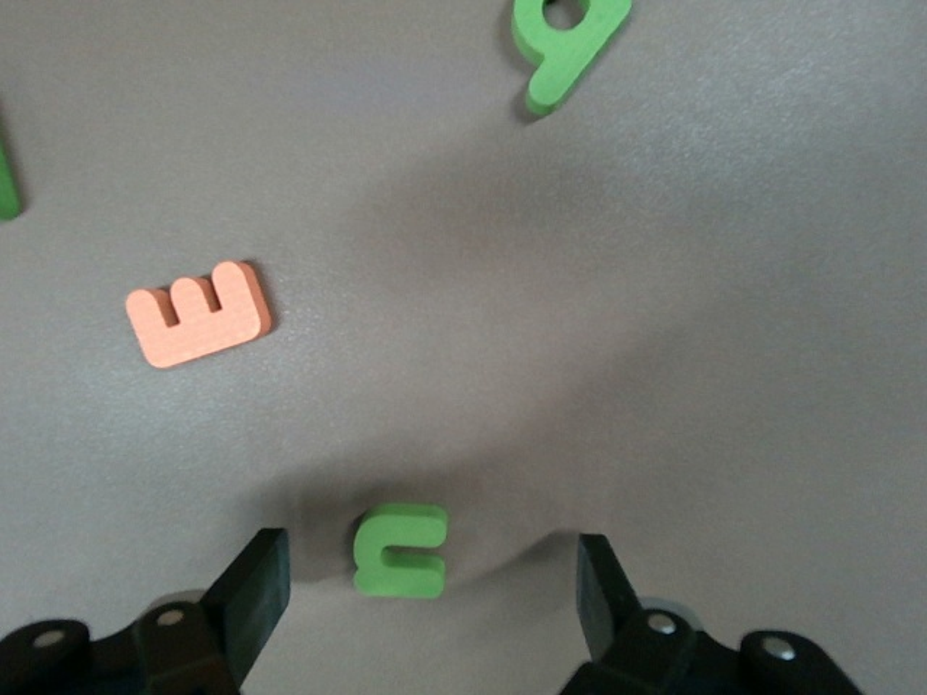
Query: Which way is the small green letter at (371, 549) from the fingertips, left or right, and how far? In centimetres, please.
Result: The lateral offset of the small green letter at (371, 549) from the gripper fingertips is 1.5 cm left.
Query: Which direction along the image's vertical axis must the gripper shift to point at the small green letter at (371, 549)?
Result: In my own camera frame, to point at the small green letter at (371, 549) I have to go up.
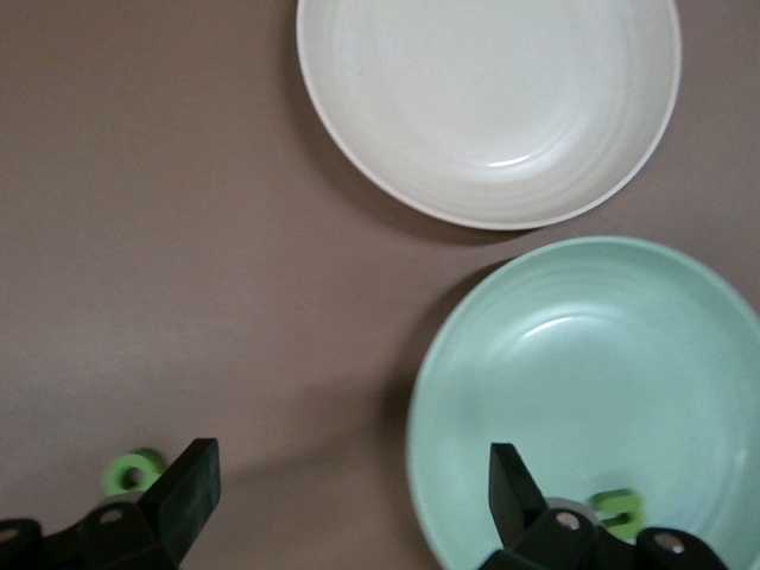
Query: Which way is the loose green letter at (132, 473) from the fingertips, left or right, and how far? In centimetres, please.
Result: The lateral offset of the loose green letter at (132, 473) from the gripper fingertips is 11.2 cm left.
Query: Which direction along the image's vertical axis must the gripper shift to point at the loose green letter at (132, 473)?
Result: In my own camera frame, to point at the loose green letter at (132, 473) I have to go down.
